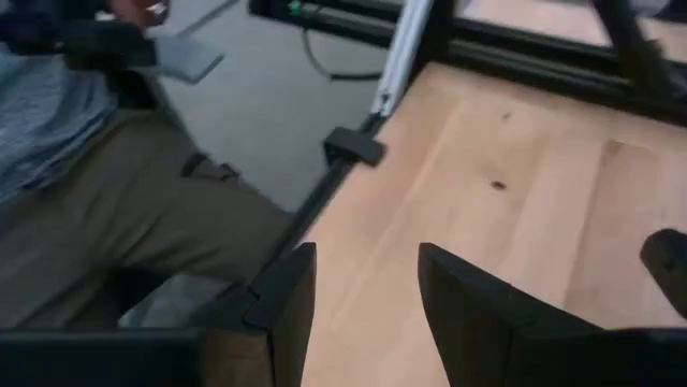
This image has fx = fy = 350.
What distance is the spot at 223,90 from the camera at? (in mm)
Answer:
The camera is 1656 millimeters from the spot at 223,90.
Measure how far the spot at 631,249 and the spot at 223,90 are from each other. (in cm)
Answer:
Looks like 168.5 centimeters.
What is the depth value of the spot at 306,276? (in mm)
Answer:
84 millimeters, roughly.
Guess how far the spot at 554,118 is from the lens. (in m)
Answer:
Roughly 0.352 meters.
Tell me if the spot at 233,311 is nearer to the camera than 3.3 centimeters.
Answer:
no
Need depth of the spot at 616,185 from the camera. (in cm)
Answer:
Its depth is about 30.1 centimeters.
